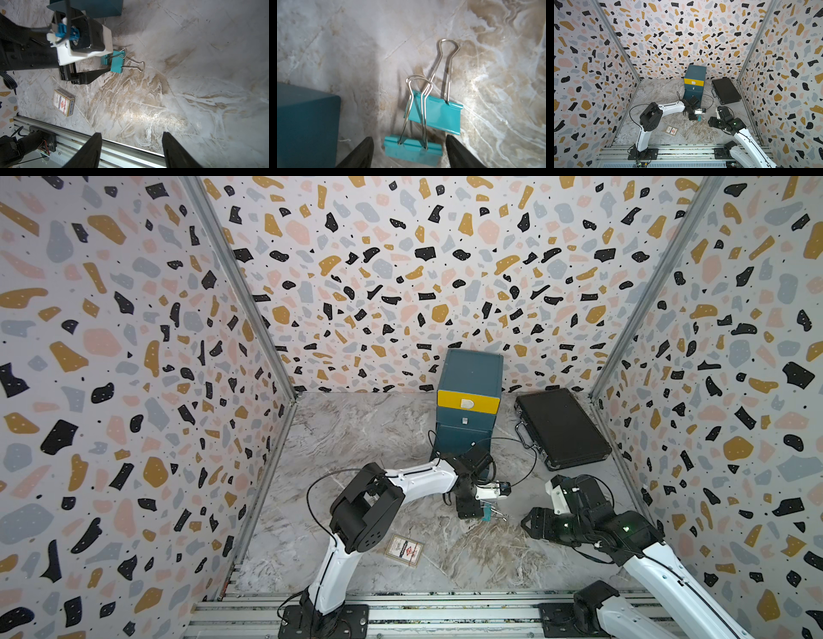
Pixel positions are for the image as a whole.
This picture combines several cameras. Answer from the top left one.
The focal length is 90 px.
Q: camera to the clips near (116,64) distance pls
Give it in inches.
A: It's roughly 8.9 inches from the lens.
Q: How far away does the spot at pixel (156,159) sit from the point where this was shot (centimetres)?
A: That's 21.7 centimetres.
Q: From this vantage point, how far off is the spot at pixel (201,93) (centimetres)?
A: Its depth is about 17.4 centimetres.
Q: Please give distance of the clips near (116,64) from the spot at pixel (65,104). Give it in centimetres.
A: Best guess: 22.4 centimetres.
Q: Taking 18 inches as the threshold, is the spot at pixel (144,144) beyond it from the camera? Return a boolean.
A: False
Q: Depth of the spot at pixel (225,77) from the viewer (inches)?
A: 6.3 inches or so.
